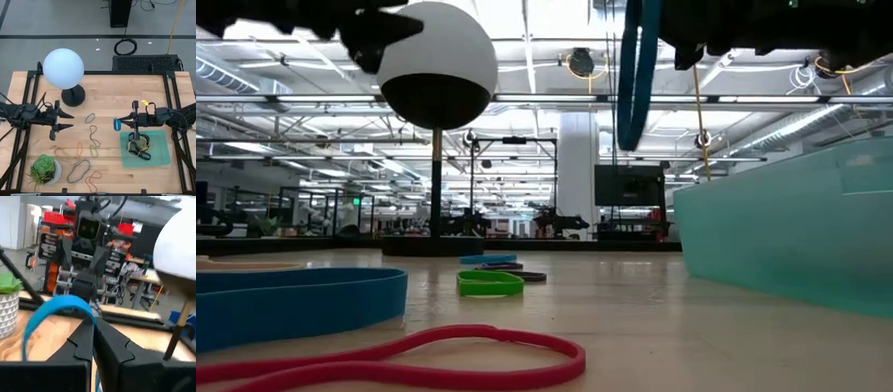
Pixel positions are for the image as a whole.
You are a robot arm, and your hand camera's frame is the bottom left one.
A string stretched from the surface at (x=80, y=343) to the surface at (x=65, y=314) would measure 59.1 cm.
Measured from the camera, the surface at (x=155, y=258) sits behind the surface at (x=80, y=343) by 31.4 cm.
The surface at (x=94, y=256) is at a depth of 34.1 cm.
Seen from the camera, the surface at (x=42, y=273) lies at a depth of 279.4 cm.
